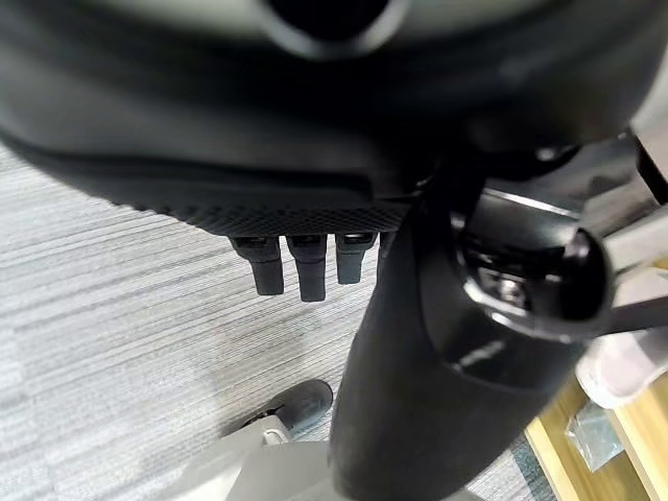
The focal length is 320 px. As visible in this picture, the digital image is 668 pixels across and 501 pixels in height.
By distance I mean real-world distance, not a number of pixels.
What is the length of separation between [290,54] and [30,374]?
2.240ft

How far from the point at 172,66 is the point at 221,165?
16 mm

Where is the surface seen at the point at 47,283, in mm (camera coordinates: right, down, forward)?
(-483, 31, 508)

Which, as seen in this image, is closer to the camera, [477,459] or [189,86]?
[189,86]

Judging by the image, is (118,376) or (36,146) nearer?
(36,146)

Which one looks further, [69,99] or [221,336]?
[221,336]

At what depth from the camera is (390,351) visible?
68 millimetres

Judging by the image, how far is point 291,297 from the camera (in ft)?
1.91

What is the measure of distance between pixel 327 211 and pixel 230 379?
551 millimetres

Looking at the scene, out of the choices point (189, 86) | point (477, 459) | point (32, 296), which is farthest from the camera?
point (32, 296)

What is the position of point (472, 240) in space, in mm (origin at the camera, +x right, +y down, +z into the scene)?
(23, -4, 60)

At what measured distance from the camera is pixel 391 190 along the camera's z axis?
65mm

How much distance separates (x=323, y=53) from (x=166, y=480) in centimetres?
65.9

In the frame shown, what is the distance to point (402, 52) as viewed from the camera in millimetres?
44

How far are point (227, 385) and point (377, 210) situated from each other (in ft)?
1.83

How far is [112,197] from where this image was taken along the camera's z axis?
63 millimetres

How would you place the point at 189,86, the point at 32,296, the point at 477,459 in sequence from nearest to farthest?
the point at 189,86, the point at 477,459, the point at 32,296

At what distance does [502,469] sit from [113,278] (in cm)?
80.1

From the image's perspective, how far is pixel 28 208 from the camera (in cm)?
51.7

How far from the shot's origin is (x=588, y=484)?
0.56 metres

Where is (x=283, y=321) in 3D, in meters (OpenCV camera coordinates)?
(-0.119, 0.106, 0.575)

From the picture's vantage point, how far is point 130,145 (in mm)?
53

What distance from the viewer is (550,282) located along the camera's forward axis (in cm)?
5.8
